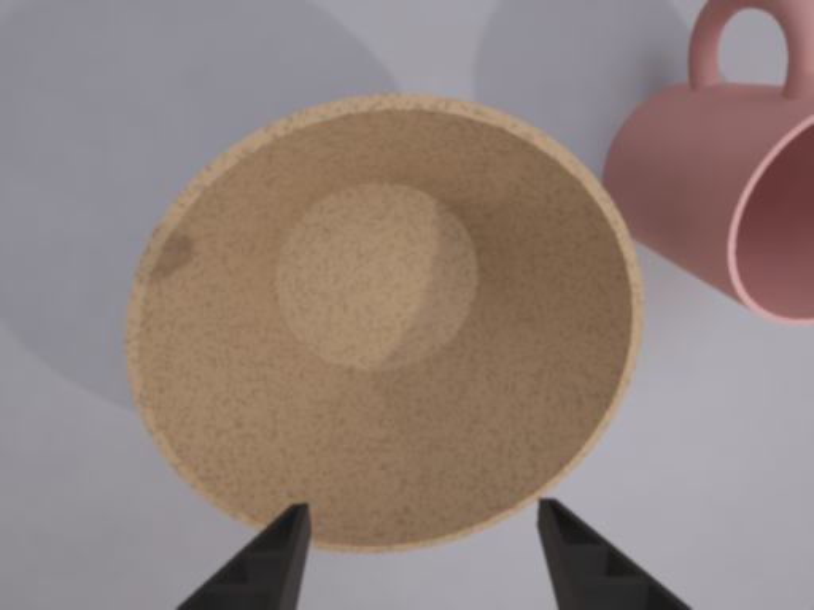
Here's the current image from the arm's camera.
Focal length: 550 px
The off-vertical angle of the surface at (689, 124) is 0°.
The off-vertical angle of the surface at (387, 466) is 26°.
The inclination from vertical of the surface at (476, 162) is 26°.
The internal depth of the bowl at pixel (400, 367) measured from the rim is 71 millimeters.
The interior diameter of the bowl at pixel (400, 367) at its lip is 158 millimeters.
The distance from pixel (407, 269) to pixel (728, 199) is 123 millimeters.
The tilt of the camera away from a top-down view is 26°.
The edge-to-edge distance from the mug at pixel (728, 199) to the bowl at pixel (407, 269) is 24 millimeters.
